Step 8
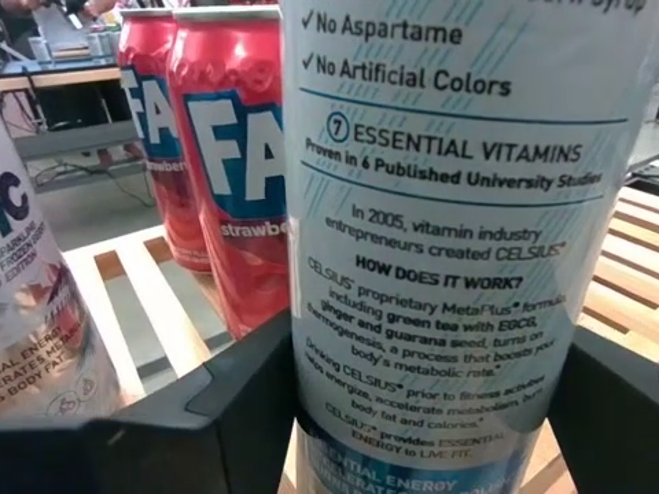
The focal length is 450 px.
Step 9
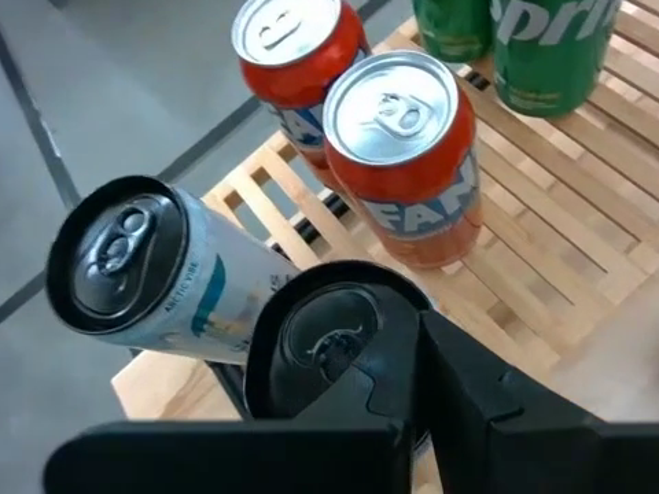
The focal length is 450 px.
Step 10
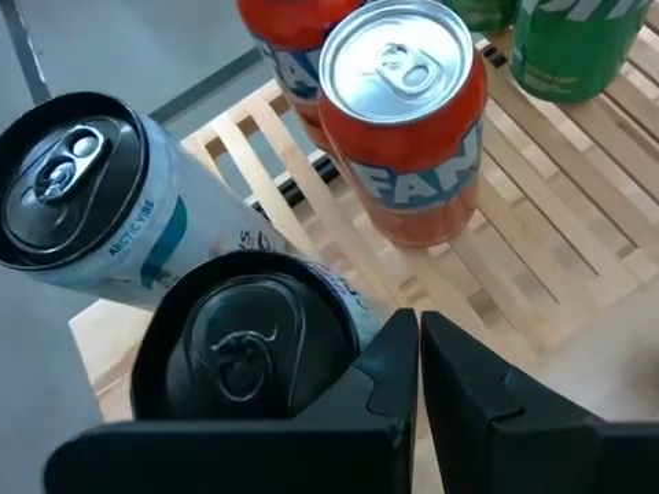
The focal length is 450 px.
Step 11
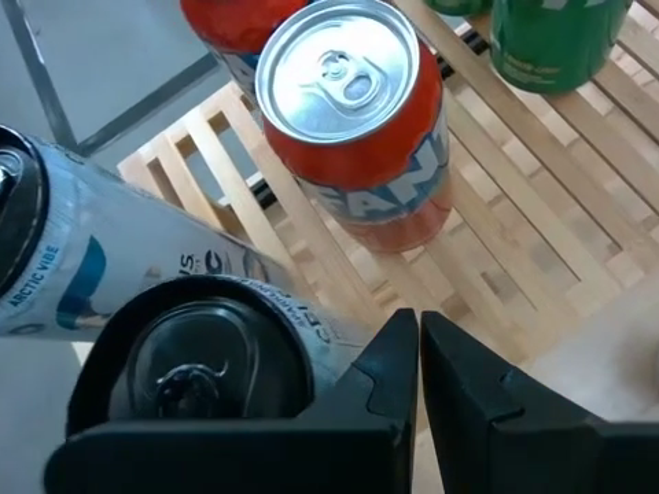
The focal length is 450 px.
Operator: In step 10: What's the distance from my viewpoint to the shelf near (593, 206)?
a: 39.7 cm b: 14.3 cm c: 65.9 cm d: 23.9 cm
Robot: d
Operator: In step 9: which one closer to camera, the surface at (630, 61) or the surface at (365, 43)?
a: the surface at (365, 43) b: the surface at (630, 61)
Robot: a
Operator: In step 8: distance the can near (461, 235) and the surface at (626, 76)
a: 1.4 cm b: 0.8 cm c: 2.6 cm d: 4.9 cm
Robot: c
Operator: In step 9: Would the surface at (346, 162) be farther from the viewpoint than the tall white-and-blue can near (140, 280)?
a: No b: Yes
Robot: b
